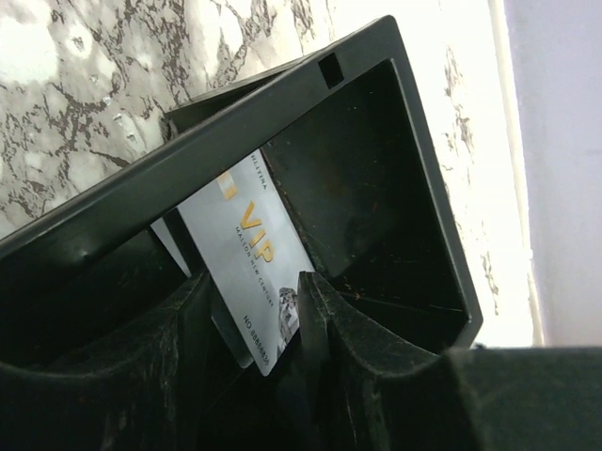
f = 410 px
The Euclidean distance from the surface at column 156, row 64 to the black tray at column 400, row 122 measures 0.091 m.
Out of the black tray at column 400, row 122 and the silver VIP credit card at column 254, row 254, closest to the camera is the black tray.
Judging by eye, the surface at column 156, row 64 is 0.148 m from the camera.
The distance from the camera to the surface at column 248, row 412 is 0.162 m.
From the viewpoint of this photo, the surface at column 596, row 159 is 0.366 m away.
Ranking the surface at column 521, row 111 and the surface at column 265, row 137 by depth, the farther comes out as the surface at column 521, row 111.
The camera sees the surface at column 330, row 370 at a depth of 0.085 m.
